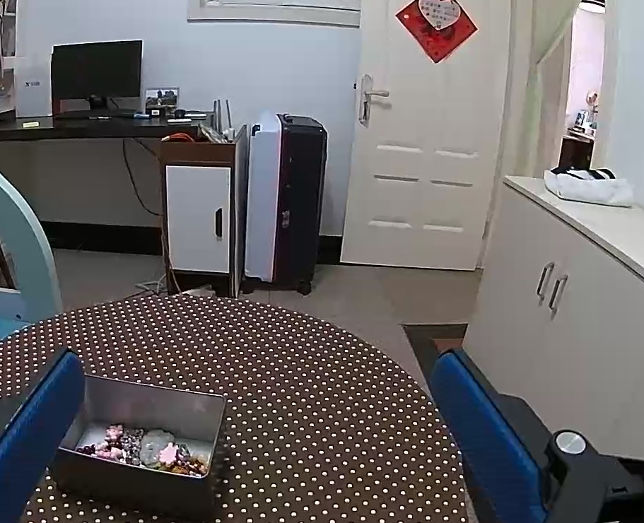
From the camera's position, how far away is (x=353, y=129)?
7.200ft

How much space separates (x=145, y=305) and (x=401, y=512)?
433 mm

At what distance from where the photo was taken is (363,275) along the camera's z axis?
235.8cm

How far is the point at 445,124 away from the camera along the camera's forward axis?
6.992 ft

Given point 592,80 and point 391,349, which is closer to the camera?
point 391,349

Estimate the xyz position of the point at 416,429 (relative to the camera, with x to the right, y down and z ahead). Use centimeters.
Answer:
(10.0, 17.1, 41.8)

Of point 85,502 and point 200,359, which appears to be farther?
point 200,359

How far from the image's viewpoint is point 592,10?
3.190m

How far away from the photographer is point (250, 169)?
1791 mm

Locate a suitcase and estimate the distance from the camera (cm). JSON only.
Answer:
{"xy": [287, 208], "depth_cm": 188.4}

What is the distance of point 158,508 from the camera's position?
0.281 m

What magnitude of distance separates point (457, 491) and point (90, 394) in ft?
1.124

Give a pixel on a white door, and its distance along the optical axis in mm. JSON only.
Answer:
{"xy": [430, 87], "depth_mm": 2048}

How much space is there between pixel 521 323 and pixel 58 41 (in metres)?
2.429

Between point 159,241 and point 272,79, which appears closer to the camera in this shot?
point 272,79

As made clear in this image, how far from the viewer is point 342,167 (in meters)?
2.269

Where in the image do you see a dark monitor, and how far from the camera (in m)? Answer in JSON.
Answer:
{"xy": [97, 71], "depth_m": 1.835}

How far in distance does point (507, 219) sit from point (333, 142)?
118.7 centimetres

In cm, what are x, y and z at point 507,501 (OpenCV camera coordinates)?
(3.9, 4.8, 7.3)

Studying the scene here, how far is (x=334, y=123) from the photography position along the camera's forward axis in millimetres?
2171
